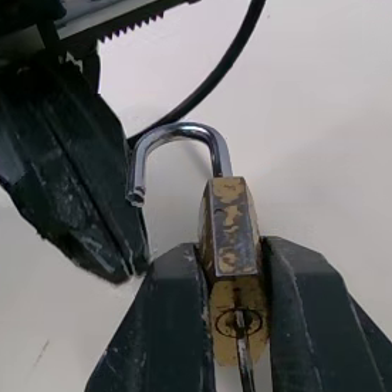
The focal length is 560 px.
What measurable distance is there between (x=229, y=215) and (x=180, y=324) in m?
0.032

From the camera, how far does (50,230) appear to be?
0.108 m

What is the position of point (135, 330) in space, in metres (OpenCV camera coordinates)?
(-0.008, 0.017, 0.072)

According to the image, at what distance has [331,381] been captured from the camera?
63 mm

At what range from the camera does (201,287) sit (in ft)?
0.254

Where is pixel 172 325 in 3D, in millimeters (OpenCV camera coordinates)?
(-3, 17, 70)

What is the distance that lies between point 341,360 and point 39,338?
0.214 metres

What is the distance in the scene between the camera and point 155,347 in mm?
67

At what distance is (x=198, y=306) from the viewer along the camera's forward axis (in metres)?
0.073

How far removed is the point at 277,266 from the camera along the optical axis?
8.7 centimetres

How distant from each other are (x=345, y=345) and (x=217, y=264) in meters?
0.027

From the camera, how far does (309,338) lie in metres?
0.069

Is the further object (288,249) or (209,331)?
(288,249)

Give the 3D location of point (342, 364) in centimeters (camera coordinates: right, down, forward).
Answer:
(1.7, 2.0, 6.6)

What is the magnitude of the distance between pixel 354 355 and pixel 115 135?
0.079 metres

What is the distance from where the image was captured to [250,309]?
0.293 ft

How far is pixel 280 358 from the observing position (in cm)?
7.6

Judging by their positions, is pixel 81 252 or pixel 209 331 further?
pixel 81 252

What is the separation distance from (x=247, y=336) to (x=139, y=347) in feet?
0.093

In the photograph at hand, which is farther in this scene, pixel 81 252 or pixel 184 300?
pixel 81 252

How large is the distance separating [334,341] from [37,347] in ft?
0.688
